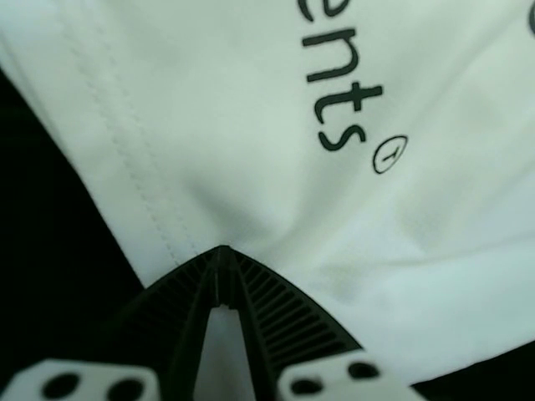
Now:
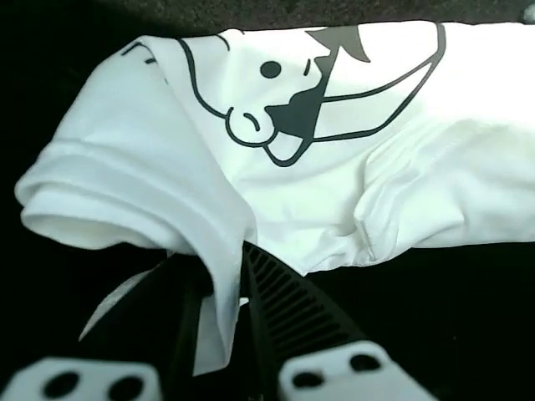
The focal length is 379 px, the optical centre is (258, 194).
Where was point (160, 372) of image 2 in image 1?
on the gripper
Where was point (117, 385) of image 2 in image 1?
on the gripper
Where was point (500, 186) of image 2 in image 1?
out of view
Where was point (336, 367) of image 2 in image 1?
on the gripper
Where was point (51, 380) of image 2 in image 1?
on the gripper
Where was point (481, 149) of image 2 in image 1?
out of view
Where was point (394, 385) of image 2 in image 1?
on the gripper
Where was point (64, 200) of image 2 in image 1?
out of view
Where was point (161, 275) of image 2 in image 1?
on the gripper
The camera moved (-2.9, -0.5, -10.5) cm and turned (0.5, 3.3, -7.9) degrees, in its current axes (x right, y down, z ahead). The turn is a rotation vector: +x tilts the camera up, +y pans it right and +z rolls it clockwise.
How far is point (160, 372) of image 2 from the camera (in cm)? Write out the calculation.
Same point in image 1: it moves with the camera, so can't triangulate
Depth by eye ≈ 8.4 cm
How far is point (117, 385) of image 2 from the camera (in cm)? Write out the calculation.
Same point in image 1: it moves with the camera, so can't triangulate
Depth by eye ≈ 7.8 cm
